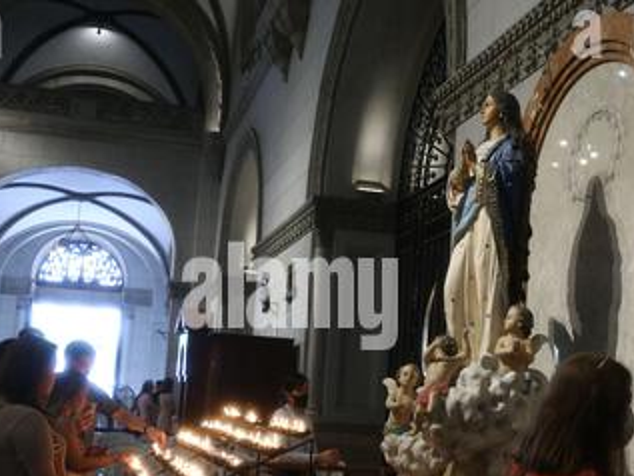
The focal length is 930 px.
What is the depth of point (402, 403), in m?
5.047
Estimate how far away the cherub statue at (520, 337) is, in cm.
427.3
